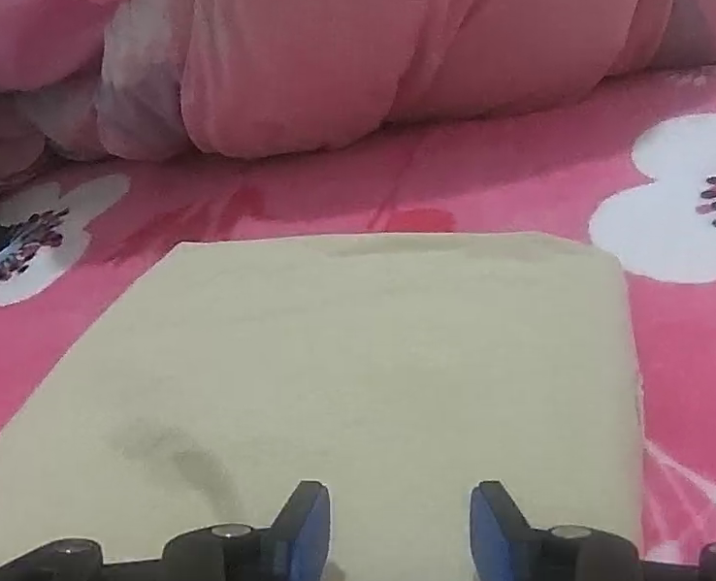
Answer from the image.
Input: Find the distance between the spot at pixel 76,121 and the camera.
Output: That's 624mm.
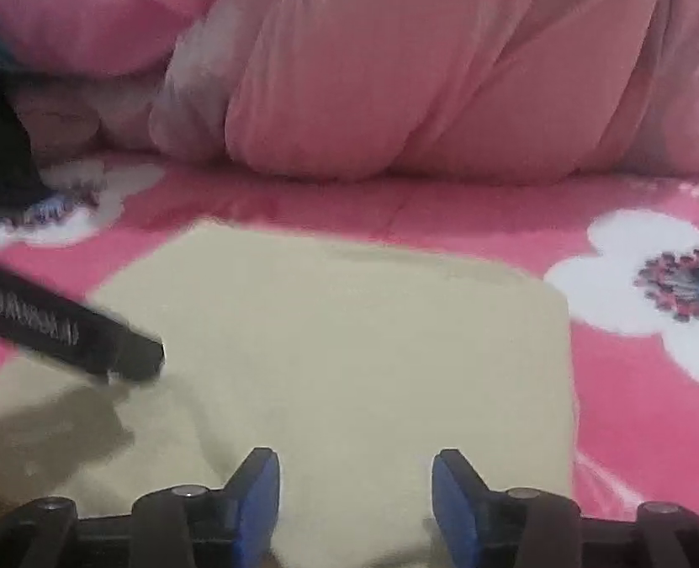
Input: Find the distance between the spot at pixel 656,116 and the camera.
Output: That's 527mm.
